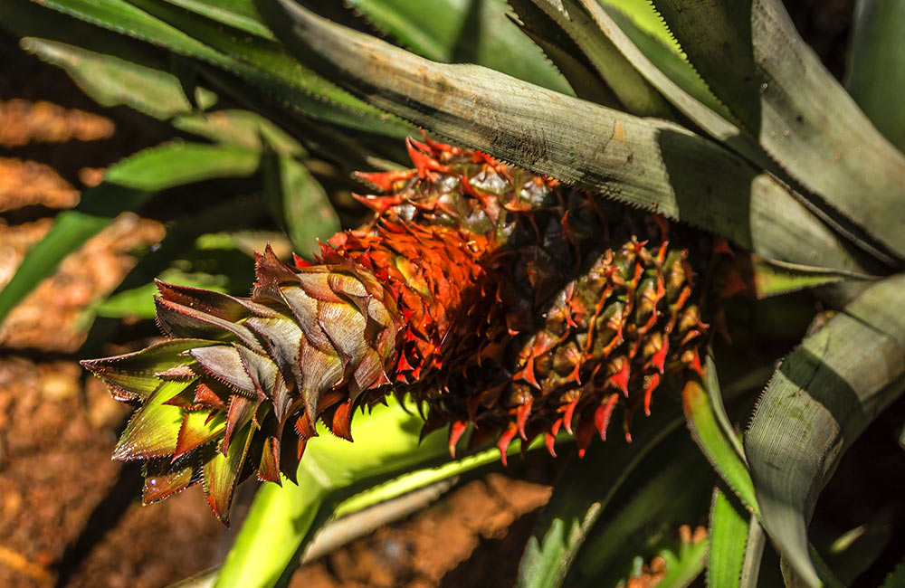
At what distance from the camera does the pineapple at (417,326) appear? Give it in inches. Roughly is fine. 12 in
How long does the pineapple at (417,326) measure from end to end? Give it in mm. 201 mm
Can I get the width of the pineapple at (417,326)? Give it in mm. 94 mm
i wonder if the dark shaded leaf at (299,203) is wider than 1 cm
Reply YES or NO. YES
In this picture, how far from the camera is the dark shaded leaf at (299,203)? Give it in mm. 464 mm
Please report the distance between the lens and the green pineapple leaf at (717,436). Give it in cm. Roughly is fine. 36 cm
